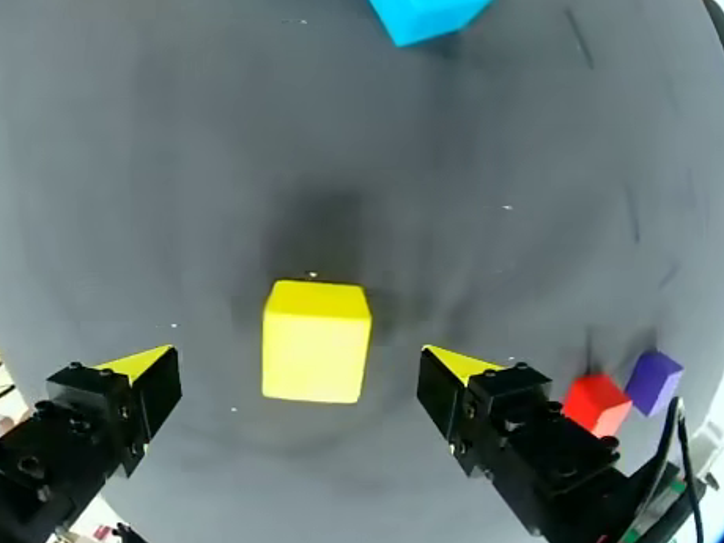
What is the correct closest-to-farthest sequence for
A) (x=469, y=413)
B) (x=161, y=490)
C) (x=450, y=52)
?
(x=469, y=413) < (x=450, y=52) < (x=161, y=490)

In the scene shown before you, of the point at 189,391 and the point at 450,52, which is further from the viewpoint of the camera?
the point at 189,391

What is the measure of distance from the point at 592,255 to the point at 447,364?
9.6cm

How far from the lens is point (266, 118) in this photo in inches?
3.97

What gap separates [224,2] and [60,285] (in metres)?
0.146

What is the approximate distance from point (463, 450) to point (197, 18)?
0.168 meters

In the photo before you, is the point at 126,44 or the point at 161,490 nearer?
the point at 126,44

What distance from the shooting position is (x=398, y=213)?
115mm

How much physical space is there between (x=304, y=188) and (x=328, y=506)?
0.569 ft

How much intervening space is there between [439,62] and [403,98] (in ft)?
0.069

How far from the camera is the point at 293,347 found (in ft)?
0.301

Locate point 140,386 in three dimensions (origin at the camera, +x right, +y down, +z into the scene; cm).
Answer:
(-6.0, 3.5, 7.4)

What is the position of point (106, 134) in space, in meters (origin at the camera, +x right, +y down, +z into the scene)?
(-0.099, -0.052, 0.094)

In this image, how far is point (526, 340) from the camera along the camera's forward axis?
13.6 cm

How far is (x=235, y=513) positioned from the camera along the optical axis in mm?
158

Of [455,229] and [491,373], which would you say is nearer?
[491,373]

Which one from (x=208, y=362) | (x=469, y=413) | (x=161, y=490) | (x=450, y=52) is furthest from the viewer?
(x=161, y=490)

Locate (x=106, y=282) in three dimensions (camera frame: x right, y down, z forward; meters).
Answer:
(-0.107, 0.008, 0.111)

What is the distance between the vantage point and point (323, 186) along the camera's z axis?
11.0 cm

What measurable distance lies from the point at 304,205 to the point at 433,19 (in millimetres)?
76

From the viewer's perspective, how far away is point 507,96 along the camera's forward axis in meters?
0.107

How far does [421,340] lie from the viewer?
130mm

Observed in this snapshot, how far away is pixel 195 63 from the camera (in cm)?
9.2
